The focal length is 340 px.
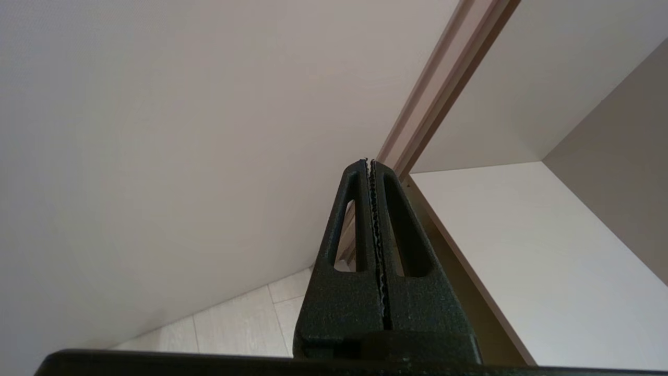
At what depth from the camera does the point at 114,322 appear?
63.7 cm

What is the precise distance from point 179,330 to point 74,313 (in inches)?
11.12

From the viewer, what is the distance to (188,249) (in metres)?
0.571

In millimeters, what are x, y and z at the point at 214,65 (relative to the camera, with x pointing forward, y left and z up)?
(342, 123, 127)

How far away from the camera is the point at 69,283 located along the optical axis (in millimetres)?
473

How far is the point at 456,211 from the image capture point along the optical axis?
0.684 metres

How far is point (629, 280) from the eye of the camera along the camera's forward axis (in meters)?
0.690

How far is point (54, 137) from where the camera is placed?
31.0cm

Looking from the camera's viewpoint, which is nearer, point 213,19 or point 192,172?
point 213,19

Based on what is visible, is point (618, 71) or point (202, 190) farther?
point (618, 71)

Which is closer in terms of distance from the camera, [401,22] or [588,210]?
[401,22]

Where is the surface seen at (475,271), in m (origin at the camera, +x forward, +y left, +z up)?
(0.604, -0.249, -0.145)

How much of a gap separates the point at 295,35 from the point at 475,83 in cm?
31.5

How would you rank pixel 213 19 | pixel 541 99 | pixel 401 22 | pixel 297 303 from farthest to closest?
pixel 297 303
pixel 541 99
pixel 401 22
pixel 213 19

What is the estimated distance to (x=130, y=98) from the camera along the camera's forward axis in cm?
32.3

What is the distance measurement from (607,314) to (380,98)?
0.580 metres

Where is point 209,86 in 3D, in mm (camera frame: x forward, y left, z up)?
(356, 134, 110)

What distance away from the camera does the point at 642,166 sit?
2.228 ft

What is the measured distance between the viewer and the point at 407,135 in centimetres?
61.3

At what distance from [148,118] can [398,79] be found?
343 mm

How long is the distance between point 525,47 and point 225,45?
43.9 cm

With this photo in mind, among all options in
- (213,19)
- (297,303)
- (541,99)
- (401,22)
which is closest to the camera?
(213,19)

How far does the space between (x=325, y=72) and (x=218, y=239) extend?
349mm
